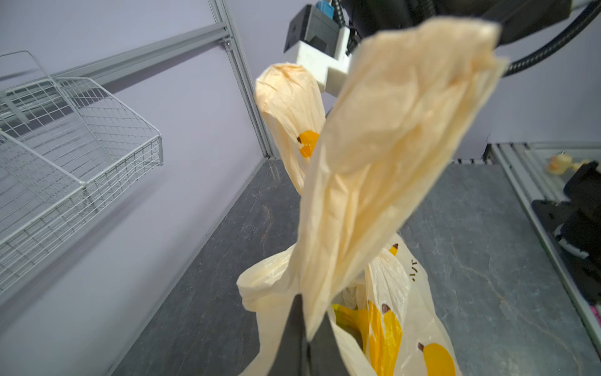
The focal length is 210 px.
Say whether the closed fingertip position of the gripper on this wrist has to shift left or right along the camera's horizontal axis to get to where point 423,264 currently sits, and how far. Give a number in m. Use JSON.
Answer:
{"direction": "right", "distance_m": 0.228}

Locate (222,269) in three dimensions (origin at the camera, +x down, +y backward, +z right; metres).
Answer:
(0.181, -0.483, -0.186)

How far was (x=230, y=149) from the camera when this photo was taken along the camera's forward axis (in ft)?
2.223

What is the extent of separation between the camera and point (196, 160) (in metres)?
0.559

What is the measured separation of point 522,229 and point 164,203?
0.752 m

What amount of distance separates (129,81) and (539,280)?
79.9cm

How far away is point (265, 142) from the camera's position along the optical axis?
2.694 feet

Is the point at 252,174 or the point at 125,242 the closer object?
the point at 125,242

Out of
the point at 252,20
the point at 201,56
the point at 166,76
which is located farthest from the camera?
the point at 252,20

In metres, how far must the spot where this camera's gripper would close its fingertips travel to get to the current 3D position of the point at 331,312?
0.224

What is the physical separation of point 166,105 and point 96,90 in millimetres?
129

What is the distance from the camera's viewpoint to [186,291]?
462mm

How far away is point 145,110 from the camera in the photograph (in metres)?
0.440

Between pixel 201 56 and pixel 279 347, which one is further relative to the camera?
pixel 201 56

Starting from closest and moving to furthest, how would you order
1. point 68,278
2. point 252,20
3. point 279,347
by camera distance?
point 279,347
point 68,278
point 252,20

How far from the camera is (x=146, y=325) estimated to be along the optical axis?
43.1 cm

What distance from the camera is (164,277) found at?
1.591 ft

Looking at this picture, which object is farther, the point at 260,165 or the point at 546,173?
the point at 260,165

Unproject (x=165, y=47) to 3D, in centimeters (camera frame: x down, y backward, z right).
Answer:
(-26.8, -44.1, -29.0)

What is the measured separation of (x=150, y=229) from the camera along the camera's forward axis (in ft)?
1.499

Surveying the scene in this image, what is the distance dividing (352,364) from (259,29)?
727 millimetres

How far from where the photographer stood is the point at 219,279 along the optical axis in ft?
1.537

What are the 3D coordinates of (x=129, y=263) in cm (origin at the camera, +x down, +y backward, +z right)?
(14.6, -42.2, -35.0)

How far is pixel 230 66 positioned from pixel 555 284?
34.13 inches

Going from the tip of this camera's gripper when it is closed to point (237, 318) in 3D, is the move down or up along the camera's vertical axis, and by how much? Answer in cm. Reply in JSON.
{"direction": "down", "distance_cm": 18.5}

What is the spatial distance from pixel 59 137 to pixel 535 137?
1.032 meters

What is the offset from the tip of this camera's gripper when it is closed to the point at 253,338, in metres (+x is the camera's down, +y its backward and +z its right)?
(0.200, -0.276, -0.089)
